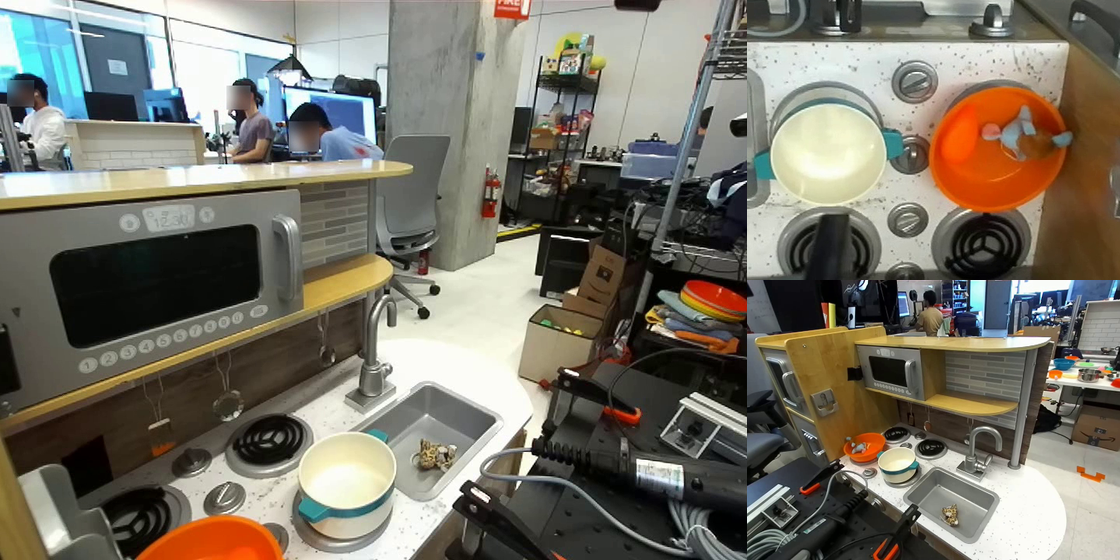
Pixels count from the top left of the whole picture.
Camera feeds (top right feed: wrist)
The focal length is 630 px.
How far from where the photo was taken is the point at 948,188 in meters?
0.711

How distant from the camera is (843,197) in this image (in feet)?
2.319

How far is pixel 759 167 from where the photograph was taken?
73.1cm

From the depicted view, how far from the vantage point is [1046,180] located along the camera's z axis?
71.7 centimetres

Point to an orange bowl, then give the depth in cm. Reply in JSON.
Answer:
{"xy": [1000, 182], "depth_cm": 73.3}

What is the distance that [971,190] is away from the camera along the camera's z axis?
723mm

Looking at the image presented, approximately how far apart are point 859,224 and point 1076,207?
26.3cm

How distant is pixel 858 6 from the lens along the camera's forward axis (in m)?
0.514

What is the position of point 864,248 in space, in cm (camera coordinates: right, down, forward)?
(-8.8, 13.9, 79.5)

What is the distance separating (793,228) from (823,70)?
0.212m

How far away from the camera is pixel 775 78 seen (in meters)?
0.707

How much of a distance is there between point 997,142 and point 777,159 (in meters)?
0.248

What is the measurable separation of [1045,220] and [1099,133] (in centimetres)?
17.6

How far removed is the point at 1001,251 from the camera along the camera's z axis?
0.812 metres

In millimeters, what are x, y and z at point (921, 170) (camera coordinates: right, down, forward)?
(-14, 38, 764)
